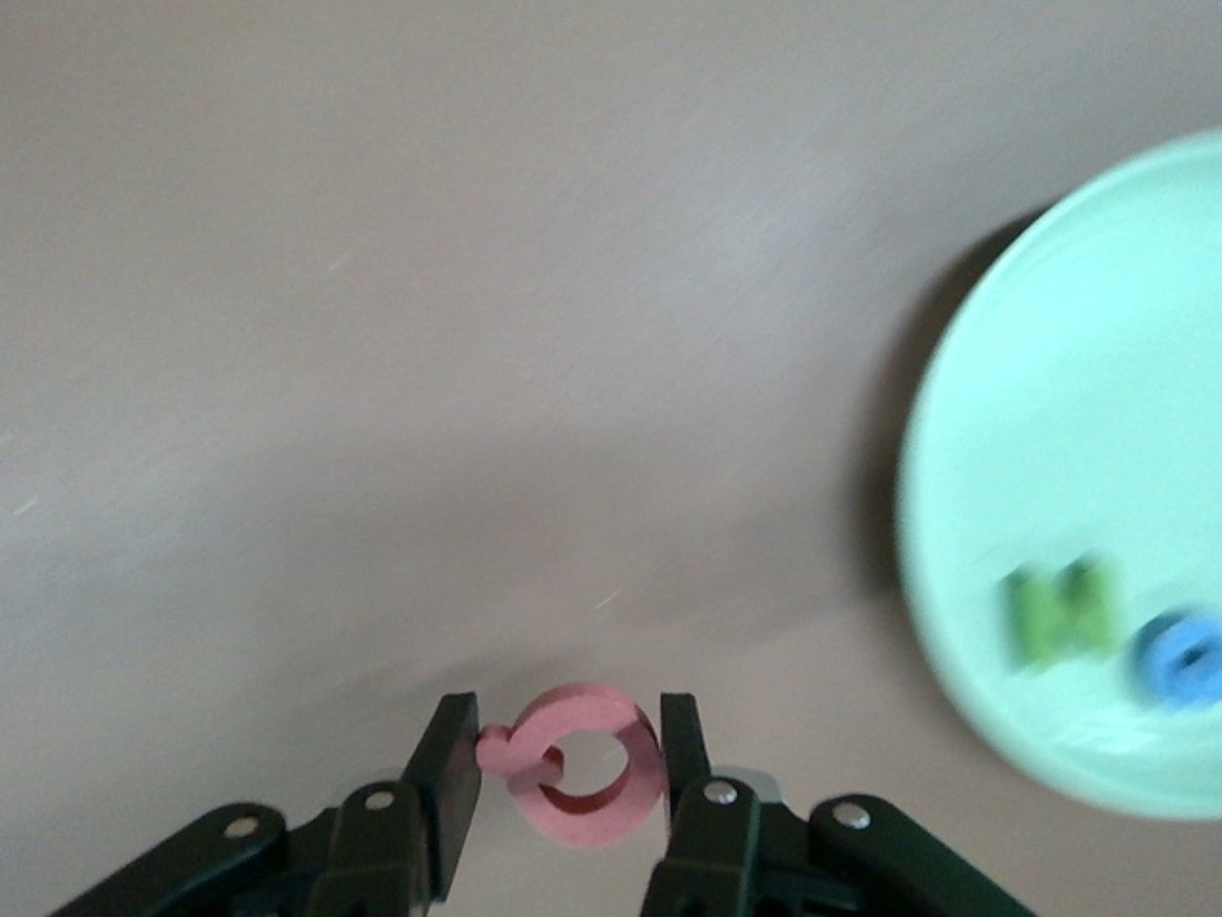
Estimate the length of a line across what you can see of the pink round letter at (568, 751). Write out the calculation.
Real span ≈ 3.3 cm
Edge pixels: (536, 697), (619, 837)
Span in pixels = √((619 - 536)² + (837 - 697)²) = 163 px
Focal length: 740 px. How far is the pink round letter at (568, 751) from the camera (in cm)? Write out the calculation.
Depth = focal length · real span / span in pixels = 740 · 3.3 / 163 = 15.0 cm
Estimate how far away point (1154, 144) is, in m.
0.227
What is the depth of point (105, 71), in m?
0.207
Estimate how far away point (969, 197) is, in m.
0.224
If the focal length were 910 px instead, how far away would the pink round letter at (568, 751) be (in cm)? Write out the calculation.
Depth = focal length · real span / span in pixels = 910 · 3.3 / 163 = 18.4 cm
